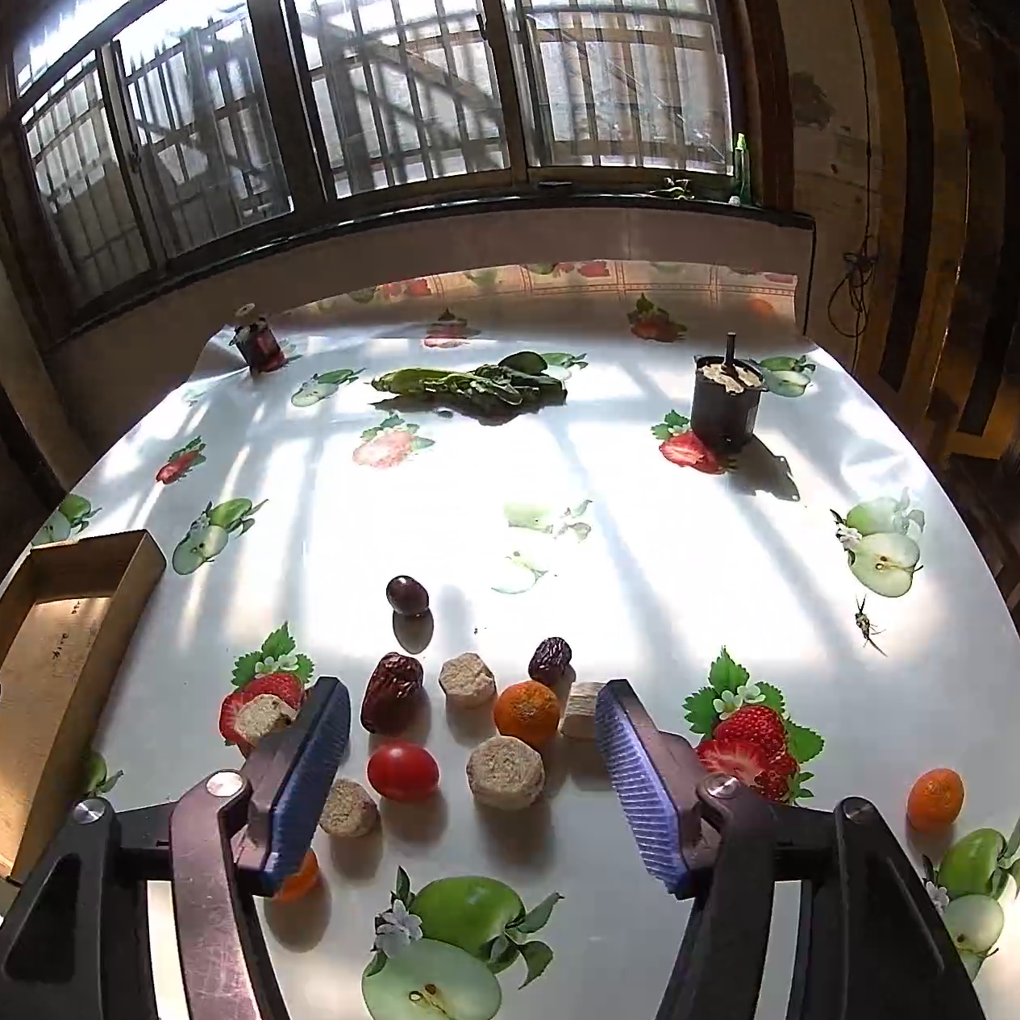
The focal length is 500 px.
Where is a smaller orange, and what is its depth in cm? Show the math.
Location: (525, 711)
Edge pixels: (497, 698), (558, 723)
Span in pixels = sqrt((558 - 497)**2 + (723 - 698)**2) = 66 px
True span ~ 3.1 cm
Depth = focal length * true span / span in pixels = 500 * 3.1 / 66 = 23.5 cm
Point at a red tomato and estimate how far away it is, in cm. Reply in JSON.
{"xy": [399, 769], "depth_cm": 20.7}
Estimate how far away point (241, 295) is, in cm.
124.6
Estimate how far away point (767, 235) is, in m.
0.89
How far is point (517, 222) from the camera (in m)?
1.02
